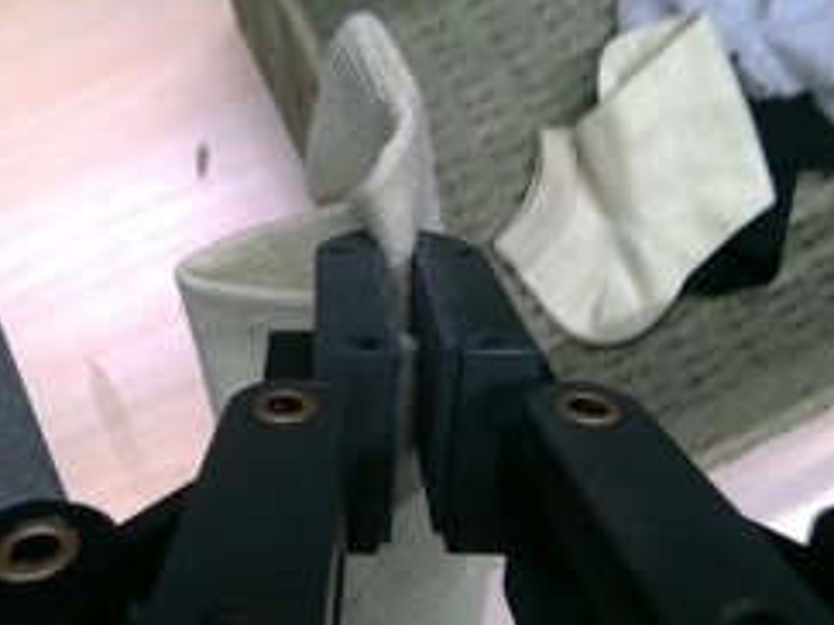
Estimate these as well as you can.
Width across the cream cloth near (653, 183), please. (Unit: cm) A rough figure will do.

I'd put it at 8cm.

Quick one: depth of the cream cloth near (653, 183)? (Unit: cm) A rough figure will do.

I'd say 31cm.

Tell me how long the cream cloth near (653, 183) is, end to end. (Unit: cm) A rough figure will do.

Approximately 12cm.

